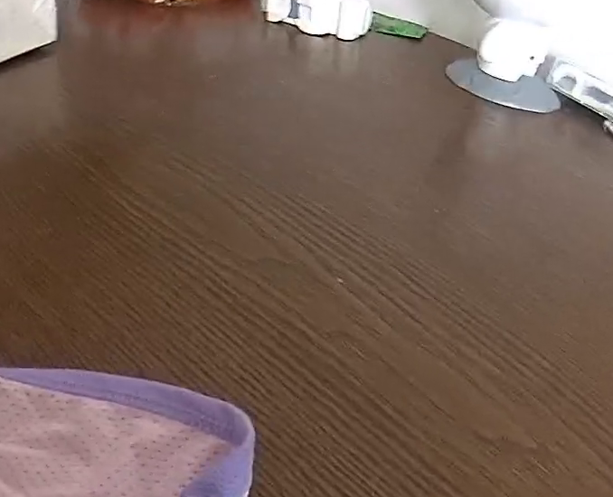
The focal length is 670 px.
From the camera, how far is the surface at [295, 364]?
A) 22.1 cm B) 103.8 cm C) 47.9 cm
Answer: A)
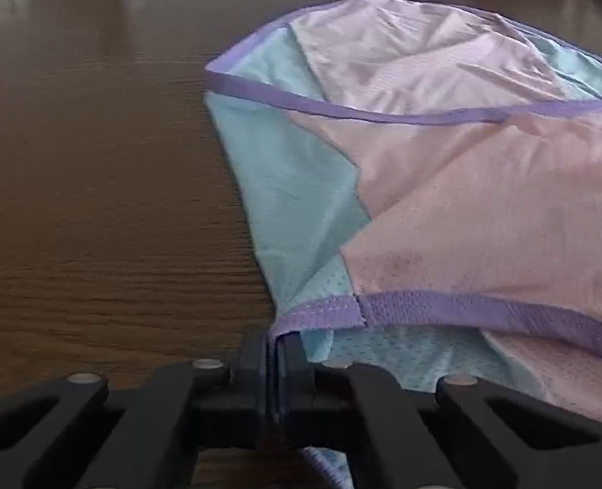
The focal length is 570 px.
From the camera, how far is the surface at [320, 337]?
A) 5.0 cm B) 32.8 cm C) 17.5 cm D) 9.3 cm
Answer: C)
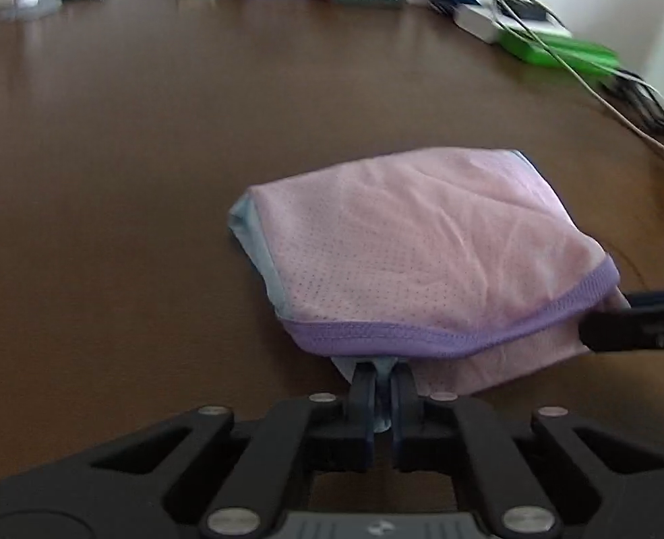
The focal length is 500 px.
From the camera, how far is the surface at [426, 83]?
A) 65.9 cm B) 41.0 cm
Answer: B)
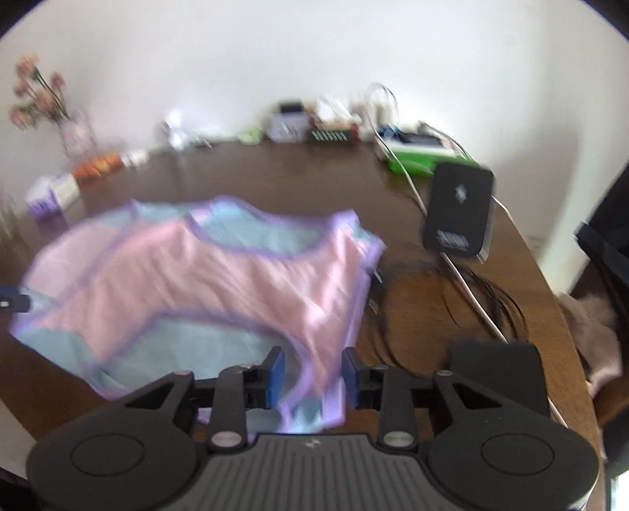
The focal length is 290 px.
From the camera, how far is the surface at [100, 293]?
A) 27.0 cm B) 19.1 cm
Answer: A)
